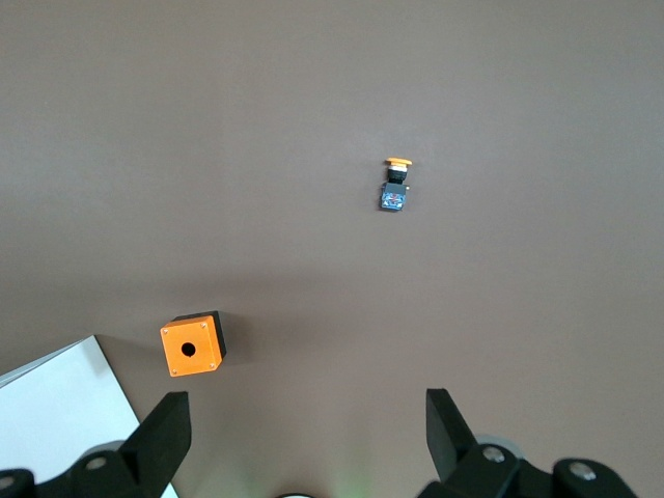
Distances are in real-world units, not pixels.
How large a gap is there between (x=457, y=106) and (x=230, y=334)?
1.689ft

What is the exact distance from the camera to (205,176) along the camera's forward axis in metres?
0.63

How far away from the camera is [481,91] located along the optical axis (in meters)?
0.62

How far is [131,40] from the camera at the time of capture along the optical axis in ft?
1.99

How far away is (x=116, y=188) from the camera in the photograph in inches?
25.03

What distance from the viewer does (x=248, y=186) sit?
0.64 meters

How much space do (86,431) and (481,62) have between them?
0.79 meters

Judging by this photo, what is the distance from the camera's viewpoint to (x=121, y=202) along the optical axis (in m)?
0.64

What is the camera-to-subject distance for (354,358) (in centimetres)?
67.1

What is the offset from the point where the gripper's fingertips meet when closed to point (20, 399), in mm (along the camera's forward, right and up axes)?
(310, -363, -118)

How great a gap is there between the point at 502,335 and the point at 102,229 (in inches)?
26.72

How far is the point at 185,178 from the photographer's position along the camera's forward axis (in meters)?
0.63

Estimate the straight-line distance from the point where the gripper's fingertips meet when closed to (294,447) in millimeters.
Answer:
601

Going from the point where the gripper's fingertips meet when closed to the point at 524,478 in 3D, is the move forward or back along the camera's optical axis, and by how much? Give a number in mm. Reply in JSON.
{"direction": "back", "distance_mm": 64}

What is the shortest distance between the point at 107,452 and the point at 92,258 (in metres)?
0.63

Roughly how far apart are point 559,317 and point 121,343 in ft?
2.40

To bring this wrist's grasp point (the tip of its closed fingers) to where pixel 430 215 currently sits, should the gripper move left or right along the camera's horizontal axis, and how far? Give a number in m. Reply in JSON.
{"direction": "right", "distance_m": 0.163}

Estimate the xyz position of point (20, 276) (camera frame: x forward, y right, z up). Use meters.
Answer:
(0.652, -0.516, -0.042)

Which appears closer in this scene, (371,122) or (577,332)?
(371,122)

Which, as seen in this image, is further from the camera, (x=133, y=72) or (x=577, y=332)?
(x=577, y=332)

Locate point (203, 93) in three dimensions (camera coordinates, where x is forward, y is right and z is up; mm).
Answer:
(618, -202, 242)

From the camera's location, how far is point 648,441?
2.264 ft

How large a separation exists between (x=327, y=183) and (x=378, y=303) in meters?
0.21

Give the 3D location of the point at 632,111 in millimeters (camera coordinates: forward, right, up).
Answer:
(621, 465, 217)

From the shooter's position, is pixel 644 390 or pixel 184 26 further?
pixel 644 390
